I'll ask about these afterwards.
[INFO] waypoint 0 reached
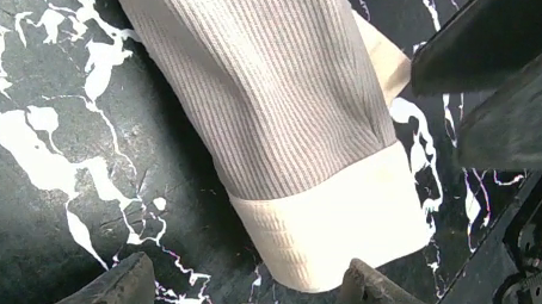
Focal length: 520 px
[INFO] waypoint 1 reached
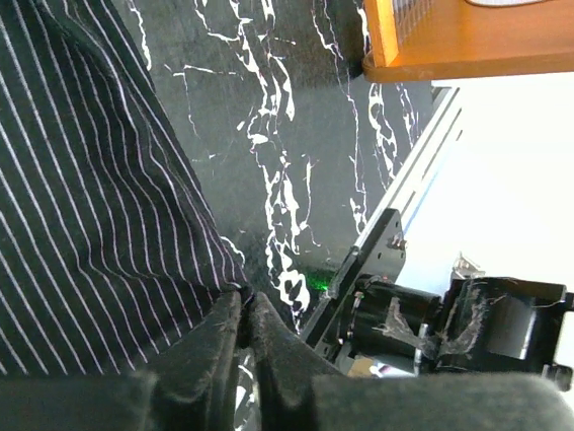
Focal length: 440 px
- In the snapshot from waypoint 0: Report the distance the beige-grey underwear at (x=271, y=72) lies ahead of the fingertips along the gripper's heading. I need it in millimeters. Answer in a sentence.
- Along the gripper's pointing direction, the beige-grey underwear at (x=271, y=72) lies ahead of the fingertips by 36 millimetres.
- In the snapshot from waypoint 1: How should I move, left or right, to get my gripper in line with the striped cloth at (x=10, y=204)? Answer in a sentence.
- With the gripper as reference, the striped cloth at (x=10, y=204) sits to the left.
